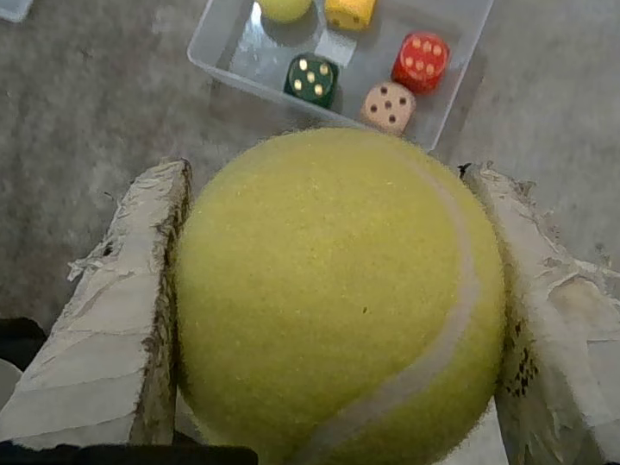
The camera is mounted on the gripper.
Q: With the gripper opened to 20 mm, will the red die fit between the fingers? Format: JSON
A: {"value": false}
Q: Estimate the distance between the camera and the red die. Measure in mm. Format: JSON
A: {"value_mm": 564}
